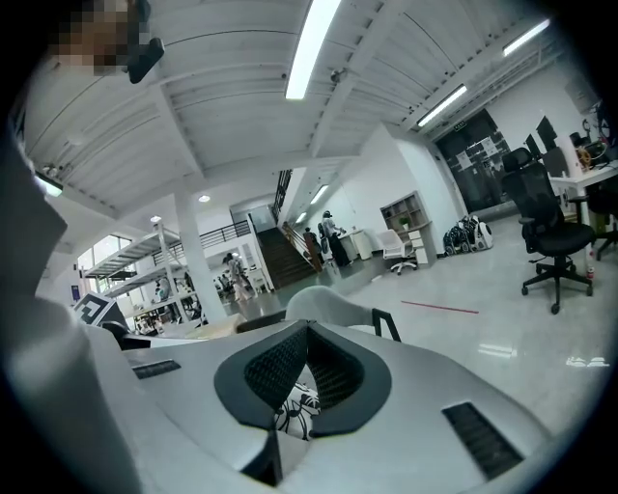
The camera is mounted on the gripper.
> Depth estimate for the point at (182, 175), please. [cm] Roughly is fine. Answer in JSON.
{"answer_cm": 173}
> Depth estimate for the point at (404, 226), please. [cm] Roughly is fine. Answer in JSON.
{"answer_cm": 238}
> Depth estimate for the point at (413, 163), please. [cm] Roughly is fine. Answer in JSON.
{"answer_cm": 210}
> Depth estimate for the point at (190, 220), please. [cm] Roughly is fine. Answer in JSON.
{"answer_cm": 177}
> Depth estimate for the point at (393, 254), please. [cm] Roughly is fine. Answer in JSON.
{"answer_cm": 225}
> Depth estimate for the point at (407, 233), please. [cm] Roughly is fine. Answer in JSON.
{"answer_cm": 216}
